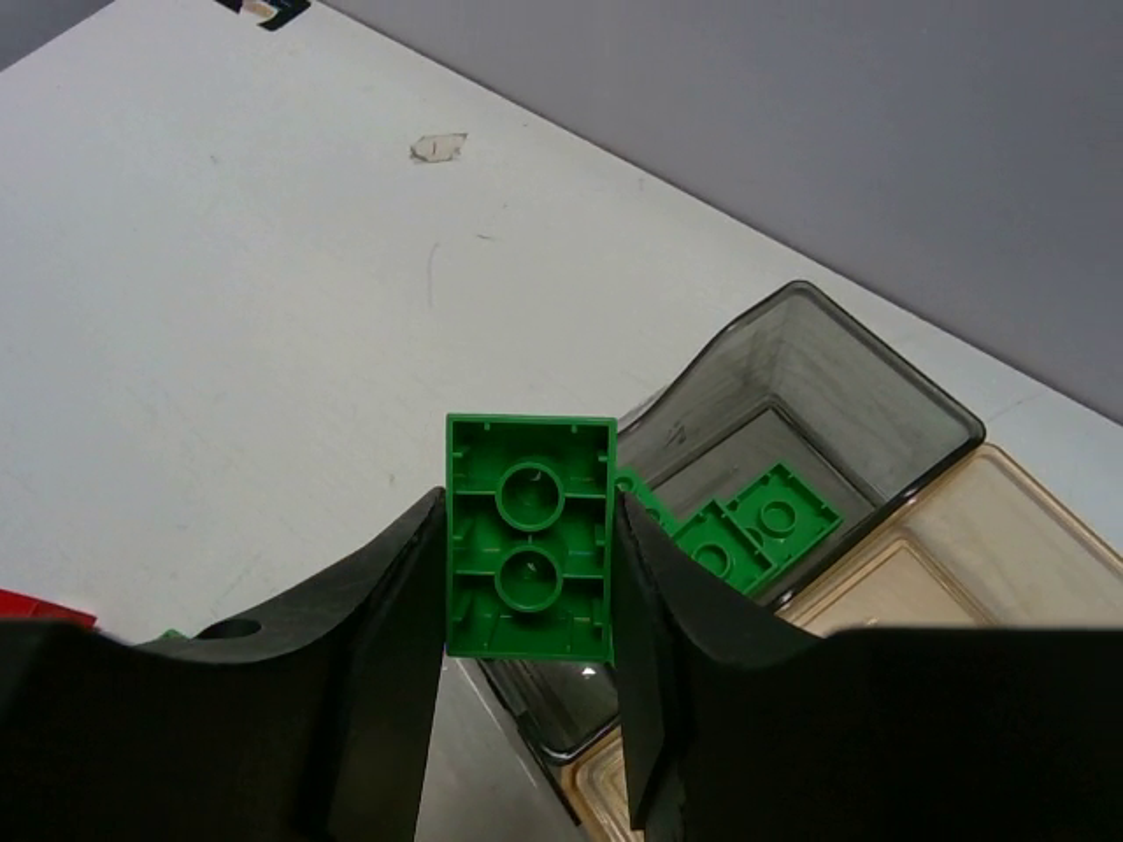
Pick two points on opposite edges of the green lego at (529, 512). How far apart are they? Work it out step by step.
Actual size: about 4.8 cm
Edges: (527, 659), (531, 419)
Size in the image = sqrt((531 - 527)^2 + (659 - 419)^2) = 240 px
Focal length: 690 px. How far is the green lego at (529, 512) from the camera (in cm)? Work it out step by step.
Depth = focal length * actual size / size in the image = 690 * 4.8 / 240 = 13.8 cm
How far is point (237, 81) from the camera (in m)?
0.403
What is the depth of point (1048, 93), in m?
0.212
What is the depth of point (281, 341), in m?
0.317
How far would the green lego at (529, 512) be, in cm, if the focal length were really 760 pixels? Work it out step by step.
Depth = focal length * actual size / size in the image = 760 * 4.8 / 240 = 15.2 cm
